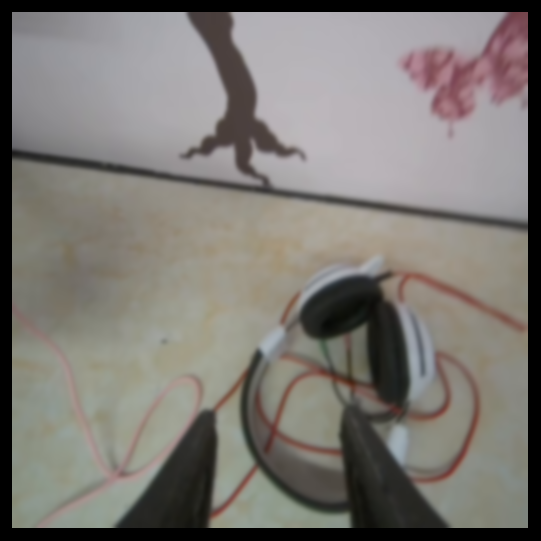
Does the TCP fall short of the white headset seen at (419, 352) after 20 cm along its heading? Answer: No.
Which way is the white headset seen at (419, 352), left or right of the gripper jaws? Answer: Right.
